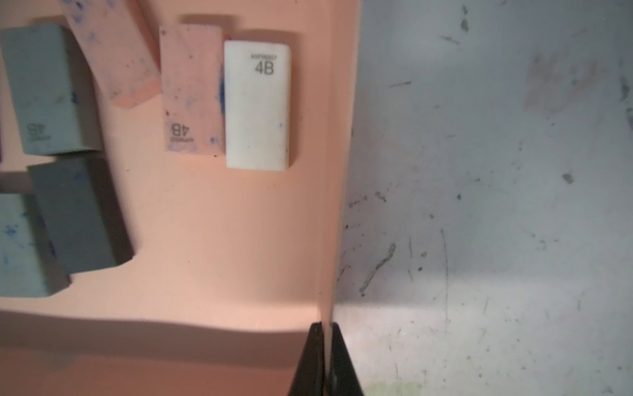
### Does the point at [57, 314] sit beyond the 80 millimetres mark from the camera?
yes

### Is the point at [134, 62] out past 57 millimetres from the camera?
yes

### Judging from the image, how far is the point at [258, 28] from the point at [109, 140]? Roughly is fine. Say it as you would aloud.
eighty millimetres

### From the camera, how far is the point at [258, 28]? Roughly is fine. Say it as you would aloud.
ninety-one millimetres

